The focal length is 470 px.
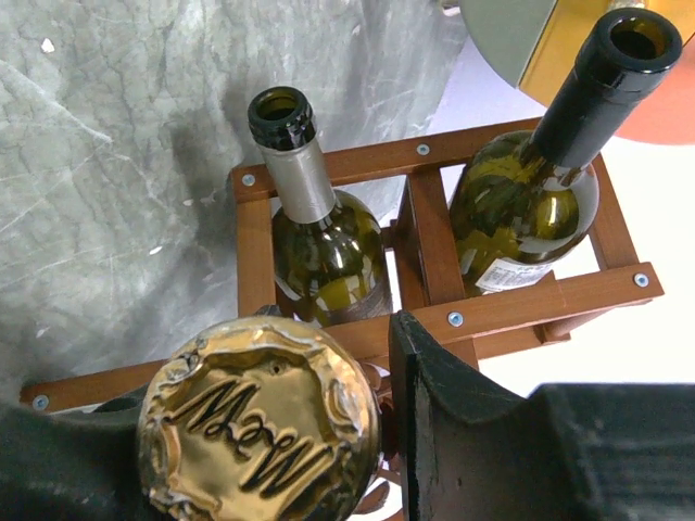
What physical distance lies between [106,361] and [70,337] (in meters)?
0.05

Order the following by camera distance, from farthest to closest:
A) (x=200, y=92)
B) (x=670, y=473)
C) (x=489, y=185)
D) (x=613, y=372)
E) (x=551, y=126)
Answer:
(x=613, y=372)
(x=489, y=185)
(x=200, y=92)
(x=551, y=126)
(x=670, y=473)

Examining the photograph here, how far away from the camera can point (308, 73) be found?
28.8 cm

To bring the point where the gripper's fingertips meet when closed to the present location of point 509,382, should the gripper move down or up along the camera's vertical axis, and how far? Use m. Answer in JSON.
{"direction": "down", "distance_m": 0.147}

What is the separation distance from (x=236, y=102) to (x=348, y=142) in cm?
17.3

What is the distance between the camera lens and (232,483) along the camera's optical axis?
0.07m

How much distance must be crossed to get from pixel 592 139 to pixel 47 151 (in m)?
0.21

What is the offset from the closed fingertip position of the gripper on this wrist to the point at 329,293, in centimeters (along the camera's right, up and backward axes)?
(-0.6, 0.0, -10.8)

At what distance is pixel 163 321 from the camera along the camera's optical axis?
0.31 meters

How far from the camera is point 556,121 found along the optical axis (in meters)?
0.19

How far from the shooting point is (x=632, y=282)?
0.25 meters

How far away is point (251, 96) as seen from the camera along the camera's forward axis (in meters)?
0.25

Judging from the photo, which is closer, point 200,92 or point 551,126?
point 551,126

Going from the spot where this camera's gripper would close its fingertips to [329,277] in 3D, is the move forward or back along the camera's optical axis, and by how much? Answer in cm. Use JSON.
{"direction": "forward", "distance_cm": 10.3}

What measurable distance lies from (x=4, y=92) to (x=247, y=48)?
0.368 feet

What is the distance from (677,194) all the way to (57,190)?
1.865 feet

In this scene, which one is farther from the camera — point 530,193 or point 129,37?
point 530,193

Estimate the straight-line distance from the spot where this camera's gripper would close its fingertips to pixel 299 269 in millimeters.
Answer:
103

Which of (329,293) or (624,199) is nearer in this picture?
(329,293)

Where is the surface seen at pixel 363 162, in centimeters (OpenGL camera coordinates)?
(0.9, 5.7, -27.3)

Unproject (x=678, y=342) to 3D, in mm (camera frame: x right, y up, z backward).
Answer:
(426, -106, -596)

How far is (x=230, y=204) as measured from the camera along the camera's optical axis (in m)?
0.30

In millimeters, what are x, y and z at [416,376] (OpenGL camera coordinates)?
(13, -22, -90)

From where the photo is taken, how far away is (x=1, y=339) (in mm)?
203

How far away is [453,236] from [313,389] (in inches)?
8.41

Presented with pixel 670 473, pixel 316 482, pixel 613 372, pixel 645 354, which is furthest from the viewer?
pixel 613 372

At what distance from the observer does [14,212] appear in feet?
0.56
